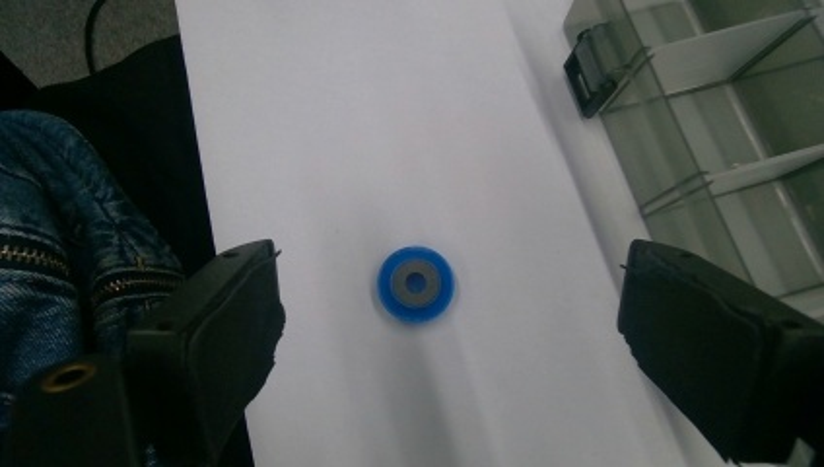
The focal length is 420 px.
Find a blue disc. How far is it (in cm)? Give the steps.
Location: (416, 283)
Opposite edges: (377, 285), (453, 285)
Size in pixels = 453 - 377 = 76 px
True size ≈ 2.9 cm
Depth = focal length · true size / size in pixels = 420 · 2.9 / 76 = 16.0 cm
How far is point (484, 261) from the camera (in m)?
0.17
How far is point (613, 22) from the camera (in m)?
0.15
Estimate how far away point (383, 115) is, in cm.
18.6
